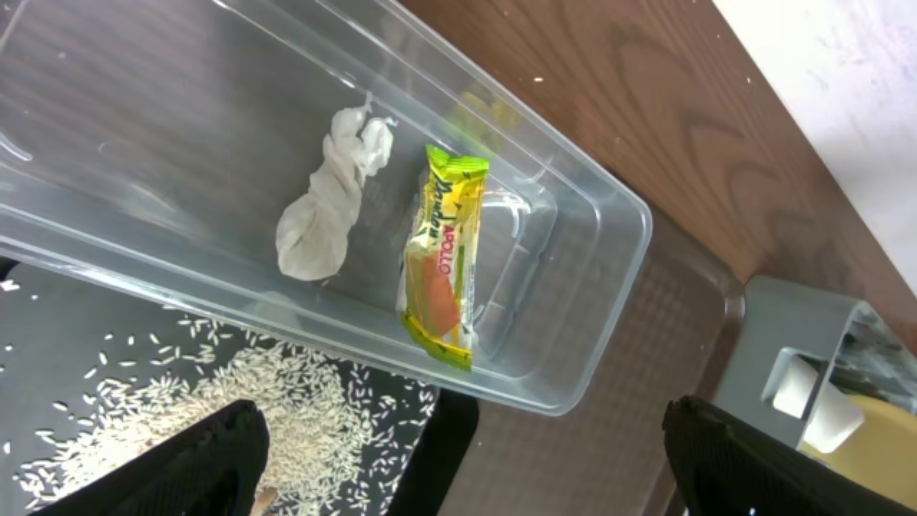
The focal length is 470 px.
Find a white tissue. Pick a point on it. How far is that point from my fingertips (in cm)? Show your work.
Where the fingertips would meet: at (457, 423), depth ≈ 9.5 cm
White tissue: at (320, 217), depth ≈ 24.7 cm
Ahead = object depth - fingertip depth = 24.7 - 9.5 = 15.2 cm
Right of the fingertips ≈ -7.4 cm
Down from the fingertips ≈ -5.6 cm
Distance = sqrt(ahead^2 + right^2 + down^2) = sqrt(15.2^2 + (-7.4)^2 + (-5.6)^2) = 17.8 cm
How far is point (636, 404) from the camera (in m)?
0.457
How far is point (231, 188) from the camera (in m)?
0.249
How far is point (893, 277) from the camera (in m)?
0.730
